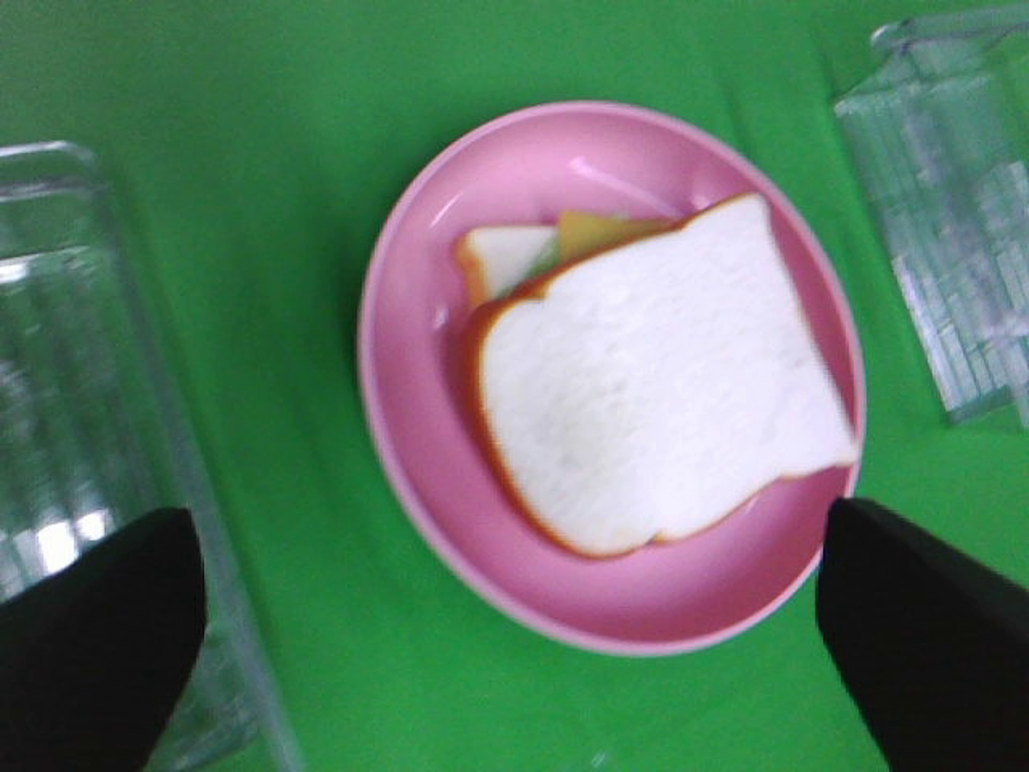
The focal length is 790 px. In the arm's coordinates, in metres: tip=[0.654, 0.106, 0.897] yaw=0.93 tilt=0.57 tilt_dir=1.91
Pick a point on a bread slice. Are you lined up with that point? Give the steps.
Bread slice: pixel (651, 381)
Where the gripper would land: (337, 486)
Offset right in the image ~ 0.104 m
Offset up in the image ~ 0.038 m
Image right, in the arm's axes = (cos(yaw), sin(yaw)) = (cos(0.93), sin(0.93)) = (0.598, 0.802)
Image up, in the arm's axes = (-sin(yaw), cos(yaw)) = (-0.802, 0.598)
Move = offset right * image right + offset up * image up = 0.104 * (0.598, 0.802) + 0.038 * (-0.802, 0.598) = (0.032, 0.106) m
Target = tip + move = (0.654, 0.106) + (0.032, 0.106) = (0.686, 0.212) m
Length of the move = sqrt(0.032**2 + 0.106**2) = 0.111 m
Lined up (within 0.02 m)? 0.111 >= 0.02, so no
